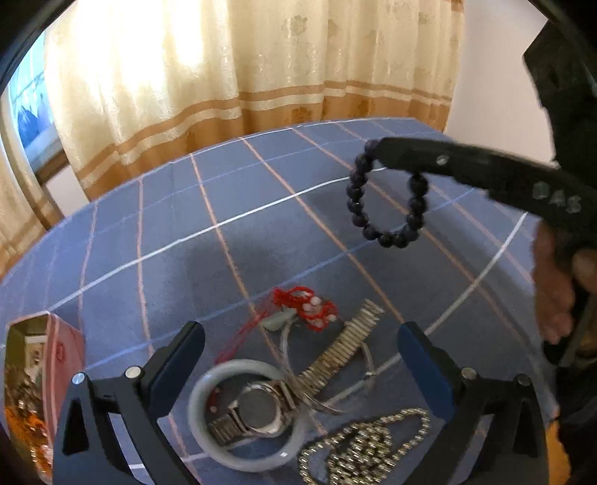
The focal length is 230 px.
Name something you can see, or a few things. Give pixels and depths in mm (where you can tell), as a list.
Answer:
- pale bangle (239, 410)
- beaded metal chain (366, 448)
- metal-strap watch (261, 410): 113 mm
- dark bead bracelet (388, 209)

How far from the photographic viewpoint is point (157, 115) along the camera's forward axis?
44.4 cm

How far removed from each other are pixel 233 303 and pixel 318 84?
74.4 cm

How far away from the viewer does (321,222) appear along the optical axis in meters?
0.218

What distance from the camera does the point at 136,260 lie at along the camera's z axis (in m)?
0.192

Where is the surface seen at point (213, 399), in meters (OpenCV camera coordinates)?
(-0.056, 0.092, 0.120)

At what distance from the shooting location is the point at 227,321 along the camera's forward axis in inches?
6.17

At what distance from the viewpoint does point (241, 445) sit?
10.2 cm

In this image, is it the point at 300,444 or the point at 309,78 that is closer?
the point at 300,444

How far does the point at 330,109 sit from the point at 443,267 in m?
0.811

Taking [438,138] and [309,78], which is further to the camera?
[309,78]

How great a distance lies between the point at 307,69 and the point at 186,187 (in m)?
0.606

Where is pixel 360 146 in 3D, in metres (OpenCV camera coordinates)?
(0.097, -0.178, 0.329)

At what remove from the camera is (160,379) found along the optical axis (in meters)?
0.063

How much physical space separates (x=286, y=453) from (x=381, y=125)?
0.525m

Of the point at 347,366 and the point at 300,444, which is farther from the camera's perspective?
the point at 347,366

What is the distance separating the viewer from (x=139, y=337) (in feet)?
0.471

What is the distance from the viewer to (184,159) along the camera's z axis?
30.9cm
